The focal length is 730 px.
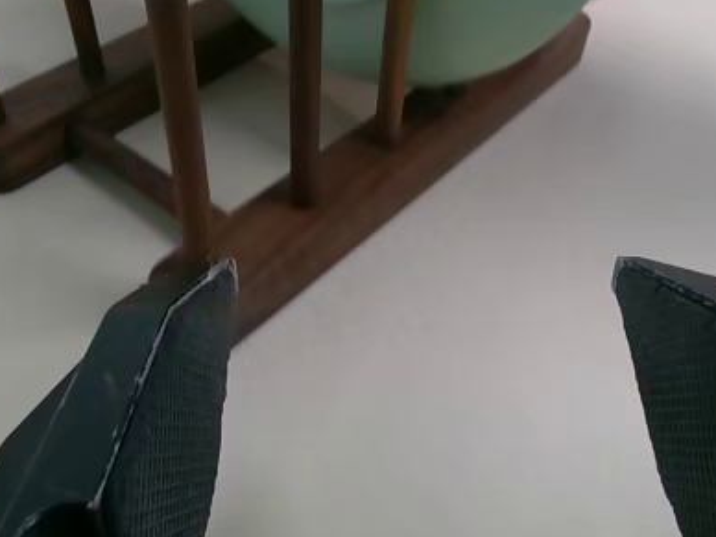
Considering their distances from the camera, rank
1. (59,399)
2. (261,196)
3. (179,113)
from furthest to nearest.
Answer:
(261,196) → (179,113) → (59,399)

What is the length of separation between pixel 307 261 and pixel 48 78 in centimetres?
11.1

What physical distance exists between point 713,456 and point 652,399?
0.69 inches

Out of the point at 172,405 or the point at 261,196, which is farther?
the point at 261,196

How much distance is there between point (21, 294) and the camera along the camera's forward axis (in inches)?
7.61

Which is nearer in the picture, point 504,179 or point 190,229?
point 190,229

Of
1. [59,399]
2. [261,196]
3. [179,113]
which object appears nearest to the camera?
[59,399]

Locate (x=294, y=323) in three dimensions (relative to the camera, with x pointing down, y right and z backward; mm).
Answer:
(15, -17, -195)

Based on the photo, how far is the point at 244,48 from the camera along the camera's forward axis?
271 millimetres

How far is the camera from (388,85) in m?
0.207

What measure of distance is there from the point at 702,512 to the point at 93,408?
0.064 metres

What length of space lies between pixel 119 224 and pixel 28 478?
16.0cm

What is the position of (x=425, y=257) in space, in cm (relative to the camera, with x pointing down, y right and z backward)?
(-0.3, 2.0, -21.5)

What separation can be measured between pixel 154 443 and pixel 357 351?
0.122 metres

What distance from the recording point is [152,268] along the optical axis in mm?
197

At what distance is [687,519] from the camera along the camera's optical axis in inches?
3.30

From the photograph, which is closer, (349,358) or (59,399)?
(59,399)

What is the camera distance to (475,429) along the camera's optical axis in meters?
0.175

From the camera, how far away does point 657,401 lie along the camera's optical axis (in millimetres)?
92

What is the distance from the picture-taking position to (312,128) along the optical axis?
0.186 metres

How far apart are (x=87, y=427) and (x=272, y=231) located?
0.131 m

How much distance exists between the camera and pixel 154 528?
68mm

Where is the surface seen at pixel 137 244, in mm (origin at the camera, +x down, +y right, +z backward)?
(-7, -63, -209)
